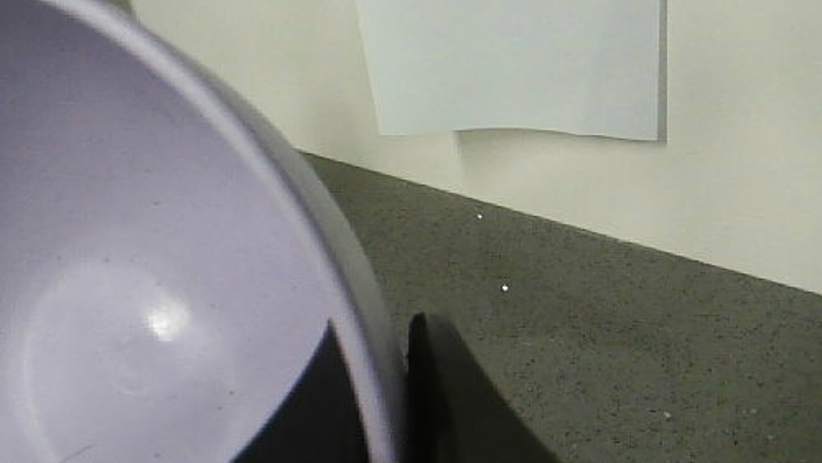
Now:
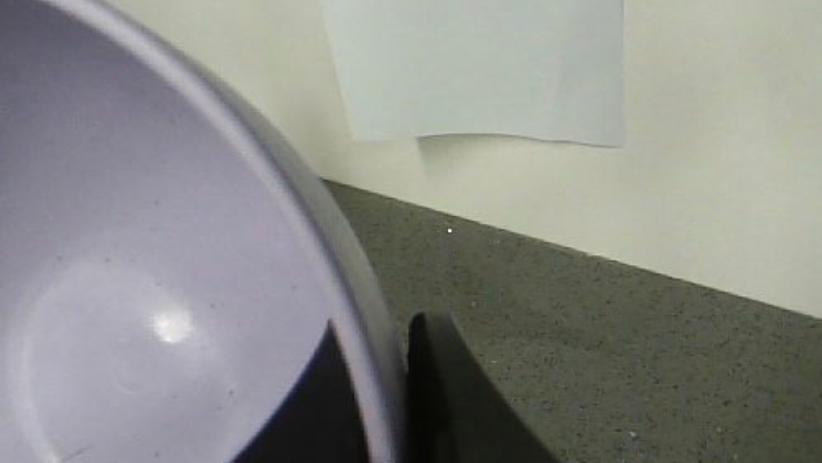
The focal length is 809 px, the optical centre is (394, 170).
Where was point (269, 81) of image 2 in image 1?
[301, 69]
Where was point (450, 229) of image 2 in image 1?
[481, 215]
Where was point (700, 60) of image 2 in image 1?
[738, 45]
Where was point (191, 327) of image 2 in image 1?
moved
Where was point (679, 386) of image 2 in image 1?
[713, 369]
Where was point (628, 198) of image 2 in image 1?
[661, 184]
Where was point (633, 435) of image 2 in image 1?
[667, 416]
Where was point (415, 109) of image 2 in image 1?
[450, 95]
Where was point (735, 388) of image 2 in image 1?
[769, 370]
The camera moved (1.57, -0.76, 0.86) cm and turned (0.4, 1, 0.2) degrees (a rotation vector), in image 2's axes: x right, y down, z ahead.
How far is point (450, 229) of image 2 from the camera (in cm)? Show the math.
Match in image 1: (481, 215)
Lens distortion: small
Corrected for the turn = (481, 215) rotated by (-0.4, -1, -0.2) degrees = (467, 220)
Shift in x = 467 − 450 = 17 px
Pixels from centre = 467 − 394 = 73 px
Depth = (focal length × move right − pixels from centre × move ahead) ÷ shift = (809 × 1.57 − 73 × 0.86) ÷ 17 = (1270.13 − 62.78) ÷ 17 = 1207.35 ÷ 17 = 71.0 cm
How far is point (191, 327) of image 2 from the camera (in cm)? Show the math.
Match in image 1: it moved, so can't triangulate
Depth by eye ≈ 15.5 cm
